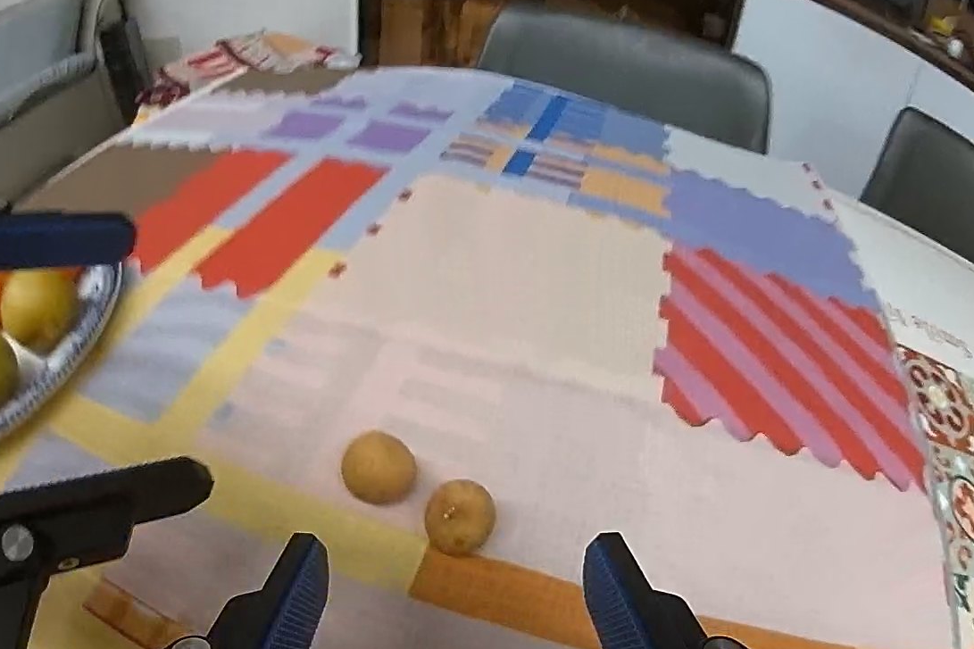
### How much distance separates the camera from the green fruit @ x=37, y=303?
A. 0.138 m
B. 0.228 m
B

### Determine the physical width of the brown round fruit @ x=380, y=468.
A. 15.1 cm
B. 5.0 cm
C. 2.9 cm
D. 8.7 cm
C

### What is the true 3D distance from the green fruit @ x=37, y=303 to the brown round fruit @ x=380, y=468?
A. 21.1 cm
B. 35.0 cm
A

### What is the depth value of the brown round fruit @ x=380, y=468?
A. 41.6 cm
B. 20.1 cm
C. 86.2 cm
B

